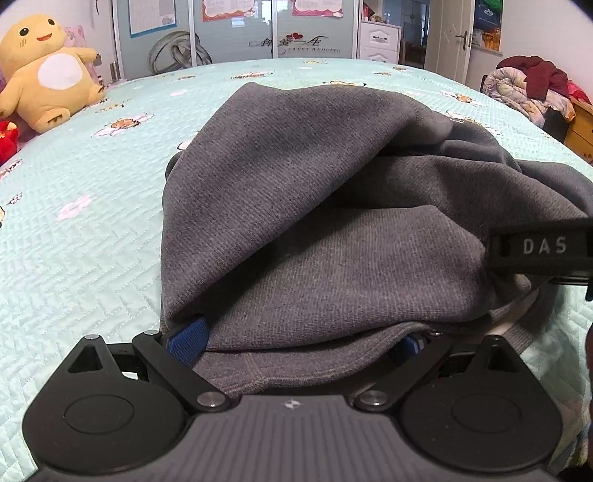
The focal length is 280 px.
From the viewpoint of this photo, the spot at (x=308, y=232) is 0.170 meters away.
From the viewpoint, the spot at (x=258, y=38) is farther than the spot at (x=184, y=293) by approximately 1.584 meters.
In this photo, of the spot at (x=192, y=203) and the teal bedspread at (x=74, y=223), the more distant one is the teal bedspread at (x=74, y=223).
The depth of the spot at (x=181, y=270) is 0.133 meters.
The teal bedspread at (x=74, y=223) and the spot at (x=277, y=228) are 0.240 meters apart.
